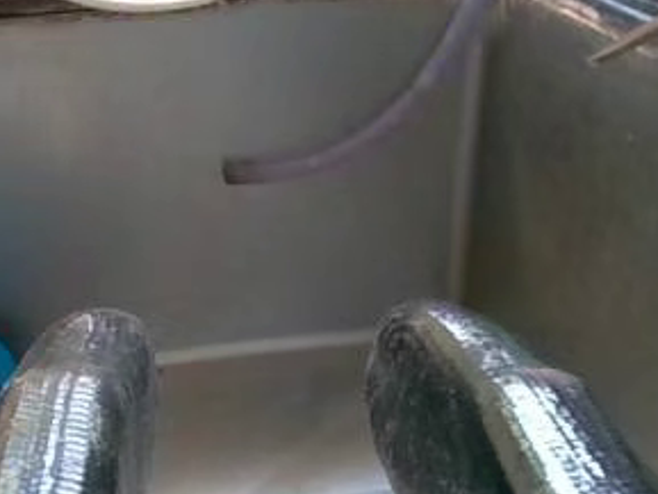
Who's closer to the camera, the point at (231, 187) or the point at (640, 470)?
point at (640, 470)
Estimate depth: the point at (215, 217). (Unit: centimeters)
50.9
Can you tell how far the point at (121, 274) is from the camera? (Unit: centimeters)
51.1
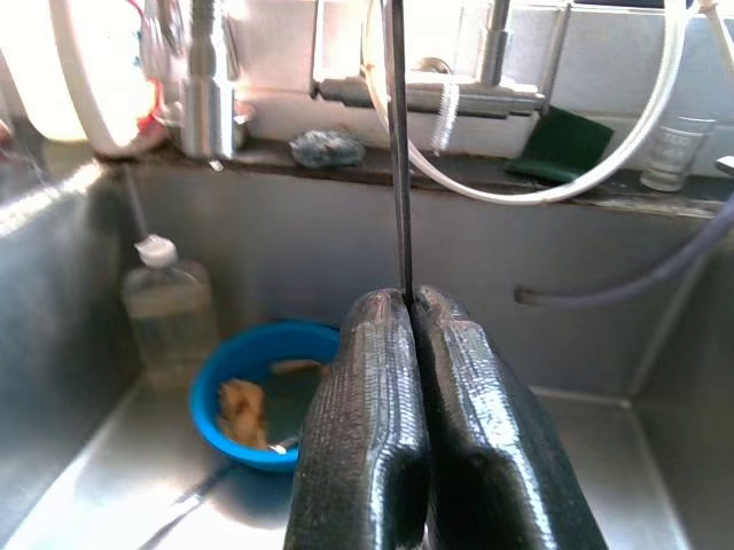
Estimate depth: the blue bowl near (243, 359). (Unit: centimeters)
45.6
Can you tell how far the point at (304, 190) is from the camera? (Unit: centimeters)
40.1
